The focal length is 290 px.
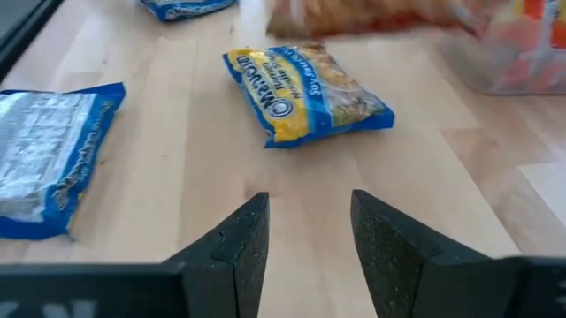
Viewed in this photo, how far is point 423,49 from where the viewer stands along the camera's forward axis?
363 millimetres

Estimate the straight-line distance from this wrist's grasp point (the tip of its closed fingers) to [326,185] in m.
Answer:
0.107

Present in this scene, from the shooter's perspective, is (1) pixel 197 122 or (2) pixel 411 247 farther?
(1) pixel 197 122

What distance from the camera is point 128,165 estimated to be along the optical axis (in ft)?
0.705

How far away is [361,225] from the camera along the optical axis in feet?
0.317

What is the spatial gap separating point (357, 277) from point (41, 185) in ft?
0.664

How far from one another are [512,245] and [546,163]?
103 mm

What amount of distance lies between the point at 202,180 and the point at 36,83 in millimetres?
215

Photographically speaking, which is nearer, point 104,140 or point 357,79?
point 104,140

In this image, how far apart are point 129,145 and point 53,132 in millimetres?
51

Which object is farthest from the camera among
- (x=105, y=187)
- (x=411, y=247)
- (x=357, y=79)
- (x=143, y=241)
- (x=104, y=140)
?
(x=357, y=79)

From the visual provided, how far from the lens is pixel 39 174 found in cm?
18.5

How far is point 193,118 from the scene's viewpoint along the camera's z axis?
0.254 meters

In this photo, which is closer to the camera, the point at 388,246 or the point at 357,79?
the point at 388,246

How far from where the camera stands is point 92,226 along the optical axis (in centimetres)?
18.0

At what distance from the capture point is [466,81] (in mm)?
321

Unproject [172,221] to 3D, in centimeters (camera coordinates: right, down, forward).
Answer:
(-7.1, 4.0, 18.6)

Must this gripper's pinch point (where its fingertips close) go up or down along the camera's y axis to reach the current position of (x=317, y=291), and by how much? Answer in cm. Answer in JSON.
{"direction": "down", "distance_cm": 5.6}

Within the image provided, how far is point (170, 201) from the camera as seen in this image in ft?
0.642

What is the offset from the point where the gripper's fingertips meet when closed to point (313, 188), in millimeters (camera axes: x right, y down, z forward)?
(11, 3, 101)

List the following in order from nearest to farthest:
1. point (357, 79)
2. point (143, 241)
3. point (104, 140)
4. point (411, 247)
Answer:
point (411, 247) < point (143, 241) < point (104, 140) < point (357, 79)

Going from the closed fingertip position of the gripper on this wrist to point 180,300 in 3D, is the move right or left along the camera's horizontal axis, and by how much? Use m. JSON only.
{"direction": "left", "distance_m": 0.024}

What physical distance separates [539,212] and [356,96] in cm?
15.9

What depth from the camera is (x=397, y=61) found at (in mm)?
340

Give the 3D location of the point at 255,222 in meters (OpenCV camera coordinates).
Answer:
(-0.008, 0.017, 0.078)

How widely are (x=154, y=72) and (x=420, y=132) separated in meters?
0.269

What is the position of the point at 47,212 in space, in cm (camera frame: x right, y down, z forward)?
(-14.3, 3.2, 17.3)
